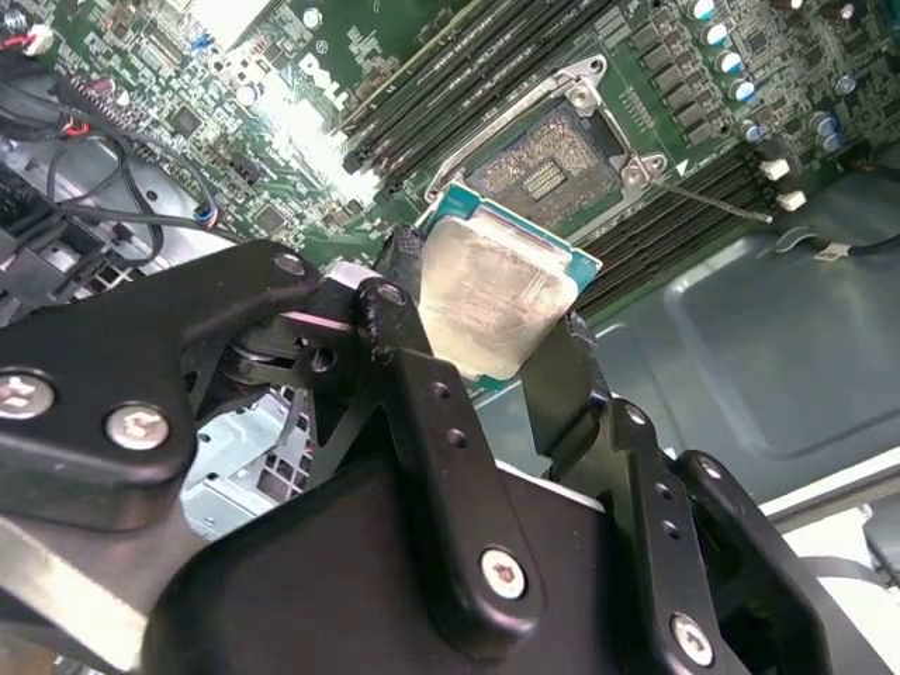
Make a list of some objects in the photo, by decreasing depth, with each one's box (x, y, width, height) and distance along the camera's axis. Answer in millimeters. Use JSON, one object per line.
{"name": "black RAM slot", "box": [575, 146, 198, 169], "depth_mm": 292}
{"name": "black cable", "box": [46, 132, 119, 137], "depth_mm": 269}
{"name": "green computer motherboard", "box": [17, 0, 883, 264], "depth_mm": 262}
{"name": "black RAM slot", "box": [382, 0, 228, 194], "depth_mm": 262}
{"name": "blue silver capacitor", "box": [818, 132, 26, 21], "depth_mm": 253}
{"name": "blue silver capacitor", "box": [740, 120, 25, 23], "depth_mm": 251}
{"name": "blue silver capacitor", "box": [810, 111, 30, 27], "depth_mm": 248}
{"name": "black RAM slot", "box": [345, 0, 201, 166], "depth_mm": 246}
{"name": "blue silver capacitor", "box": [728, 79, 27, 24], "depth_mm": 240}
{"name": "black cable", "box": [848, 235, 52, 22], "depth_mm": 238}
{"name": "black RAM slot", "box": [371, 0, 200, 163], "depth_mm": 236}
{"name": "blue silver capacitor", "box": [714, 51, 30, 24], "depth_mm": 234}
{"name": "black cable", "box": [13, 212, 56, 43], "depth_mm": 229}
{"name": "blue silver capacitor", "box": [698, 22, 30, 24], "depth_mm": 228}
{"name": "black cable", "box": [4, 208, 51, 28], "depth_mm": 221}

